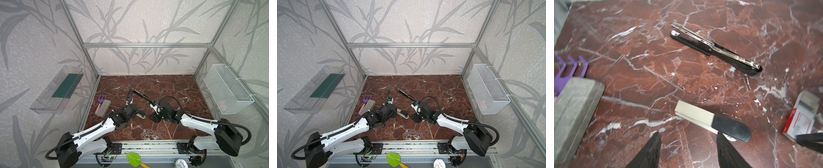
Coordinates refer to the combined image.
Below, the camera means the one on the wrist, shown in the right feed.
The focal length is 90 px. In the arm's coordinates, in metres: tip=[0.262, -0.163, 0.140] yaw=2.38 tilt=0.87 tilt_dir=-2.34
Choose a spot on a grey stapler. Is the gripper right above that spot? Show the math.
Grey stapler: at (713, 121)
Where the gripper would land: (686, 131)
Gap right in the image: about 0.049 m
Gap up in the image: about 0.018 m
Image right, in the arm's axes = (cos(yaw), sin(yaw)) = (cos(2.38), sin(2.38)) = (-0.724, 0.690)
Image up, in the arm's axes = (-sin(yaw), cos(yaw)) = (-0.690, -0.724)
Move = gap right * image right + gap up * image up = 0.049 * (-0.724, 0.690) + 0.018 * (-0.690, -0.724) = (-0.048, 0.021) m
New position = tip + move = (0.262, -0.163) + (-0.048, 0.021) = (0.214, -0.142) m
Distance to move = sqrt((-0.048)^2 + 0.021^2) = 0.052 m
Lined up (within 0.02 m)? 0.052 >= 0.02, so no
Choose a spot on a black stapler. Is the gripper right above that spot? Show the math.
Black stapler: at (715, 47)
Where the gripper would land: (686, 131)
Gap right in the image: about 0.083 m
Gap up in the image: about 0.204 m
Image right, in the arm's axes = (cos(yaw), sin(yaw)) = (cos(2.38), sin(2.38)) = (-0.724, 0.690)
Image up, in the arm's axes = (-sin(yaw), cos(yaw)) = (-0.690, -0.724)
Move = gap right * image right + gap up * image up = 0.083 * (-0.724, 0.690) + 0.204 * (-0.690, -0.724) = (-0.201, -0.090) m
New position = tip + move = (0.262, -0.163) + (-0.201, -0.090) = (0.061, -0.253) m
Distance to move = sqrt((-0.201)^2 + (-0.090)^2) = 0.220 m
Lined up (within 0.02 m)? 0.220 >= 0.02, so no
